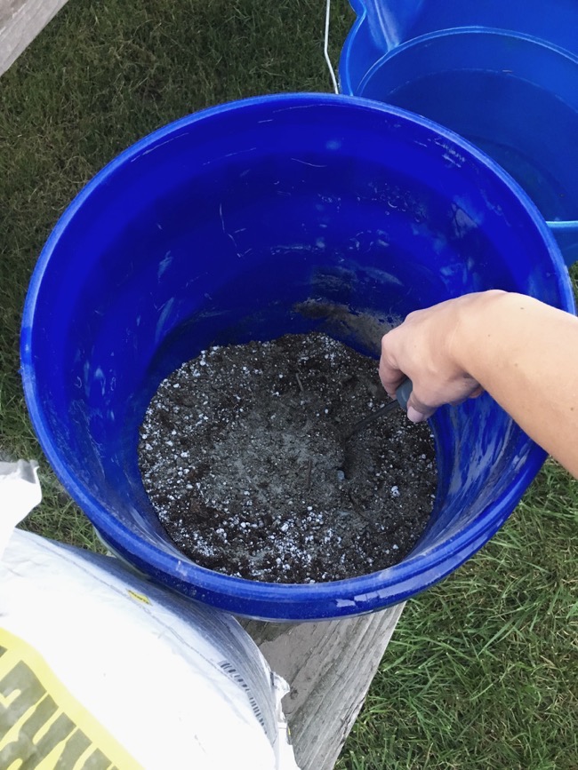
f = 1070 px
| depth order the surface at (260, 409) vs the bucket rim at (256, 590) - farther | surface at (260, 409) |
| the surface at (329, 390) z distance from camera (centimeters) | 76.8 |
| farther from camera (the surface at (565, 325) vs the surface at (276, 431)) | surface at (276, 431) |
